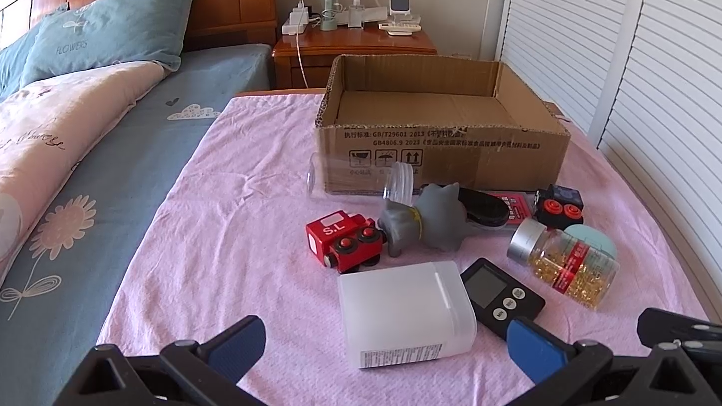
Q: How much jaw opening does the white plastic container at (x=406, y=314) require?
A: 3.3 in
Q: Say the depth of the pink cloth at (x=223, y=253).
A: 12.3 in
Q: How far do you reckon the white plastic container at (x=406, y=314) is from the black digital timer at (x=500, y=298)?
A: 3.5 in
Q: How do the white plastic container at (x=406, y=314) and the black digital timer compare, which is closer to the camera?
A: the white plastic container
